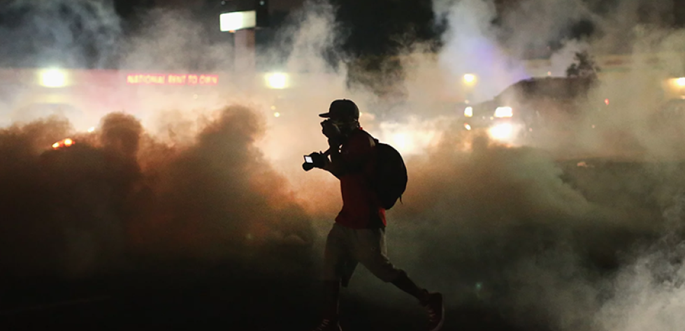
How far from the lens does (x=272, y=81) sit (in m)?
15.5

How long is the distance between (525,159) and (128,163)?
576 cm

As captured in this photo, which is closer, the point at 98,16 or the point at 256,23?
the point at 256,23

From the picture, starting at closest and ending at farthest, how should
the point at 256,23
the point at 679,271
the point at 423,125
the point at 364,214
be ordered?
the point at 364,214 → the point at 679,271 → the point at 423,125 → the point at 256,23

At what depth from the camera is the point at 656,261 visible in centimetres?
711

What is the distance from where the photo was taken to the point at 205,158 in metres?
8.95

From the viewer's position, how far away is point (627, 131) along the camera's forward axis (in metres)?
16.5

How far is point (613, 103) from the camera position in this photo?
16322mm

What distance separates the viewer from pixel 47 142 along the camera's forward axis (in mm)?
8928

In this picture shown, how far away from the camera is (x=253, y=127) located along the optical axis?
9412 millimetres

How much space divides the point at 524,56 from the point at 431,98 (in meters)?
2.28

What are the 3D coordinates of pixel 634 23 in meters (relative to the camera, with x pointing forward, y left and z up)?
(13.64, -5.19, 2.53)

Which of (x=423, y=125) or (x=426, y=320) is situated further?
(x=423, y=125)

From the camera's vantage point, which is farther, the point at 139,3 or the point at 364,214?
the point at 139,3

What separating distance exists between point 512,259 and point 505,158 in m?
4.23

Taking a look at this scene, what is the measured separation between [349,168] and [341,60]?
10.7 meters

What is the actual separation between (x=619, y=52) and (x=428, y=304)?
11293 millimetres

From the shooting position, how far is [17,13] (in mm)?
28140

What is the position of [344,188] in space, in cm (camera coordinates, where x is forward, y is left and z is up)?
(495, -2, -14)

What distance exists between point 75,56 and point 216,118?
1947 centimetres

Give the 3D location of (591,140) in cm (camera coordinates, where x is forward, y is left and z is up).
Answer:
(1752, -567, 58)

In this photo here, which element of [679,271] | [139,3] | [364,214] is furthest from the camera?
[139,3]

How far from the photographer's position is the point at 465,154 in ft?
39.0
